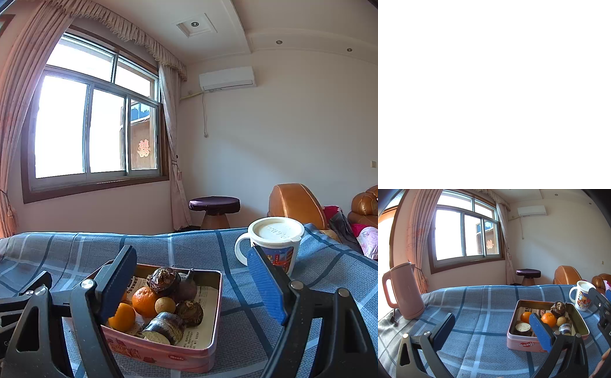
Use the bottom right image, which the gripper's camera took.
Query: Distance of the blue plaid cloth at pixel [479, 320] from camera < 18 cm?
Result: nope
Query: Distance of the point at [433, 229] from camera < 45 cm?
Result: nope
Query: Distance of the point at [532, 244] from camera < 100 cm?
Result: nope
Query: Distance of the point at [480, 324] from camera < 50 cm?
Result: yep
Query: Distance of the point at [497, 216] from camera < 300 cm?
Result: yep
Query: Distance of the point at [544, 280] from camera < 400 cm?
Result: yep
